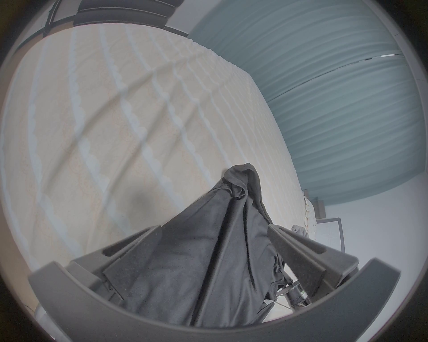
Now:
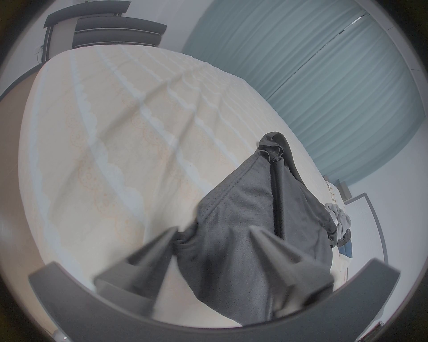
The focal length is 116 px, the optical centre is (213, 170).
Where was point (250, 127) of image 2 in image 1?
[223, 149]
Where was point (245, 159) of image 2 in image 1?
[195, 199]
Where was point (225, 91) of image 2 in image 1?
[211, 93]
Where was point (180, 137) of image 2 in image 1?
[117, 181]
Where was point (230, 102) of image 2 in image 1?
[210, 110]
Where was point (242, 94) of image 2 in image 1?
[237, 95]
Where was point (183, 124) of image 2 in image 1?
[123, 161]
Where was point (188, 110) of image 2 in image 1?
[137, 135]
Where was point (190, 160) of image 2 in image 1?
[124, 210]
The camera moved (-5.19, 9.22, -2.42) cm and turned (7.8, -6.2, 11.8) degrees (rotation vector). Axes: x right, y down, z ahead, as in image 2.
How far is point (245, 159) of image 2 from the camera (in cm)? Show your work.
In image 1: (195, 199)
Lens distortion: small
Corrected for the turn = (195, 199) rotated by (-7.8, 6.2, -11.8) degrees = (215, 218)
Disparity in y = 218 - 159 = 59 px
Pixels from centre = 218 - 170 = 48 px
Depth = (focal length × move down - pixels from centre × move ahead) / disparity = (116 × 9.22 - 48 × (-2.42)) / 59 = (1069.52 - (-116.16)) / 59 = 1185.68 / 59 = 20.1 cm
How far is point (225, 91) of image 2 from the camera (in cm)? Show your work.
In image 1: (211, 93)
Lens distortion: too large to triangulate
Depth ≈ 33.9 cm
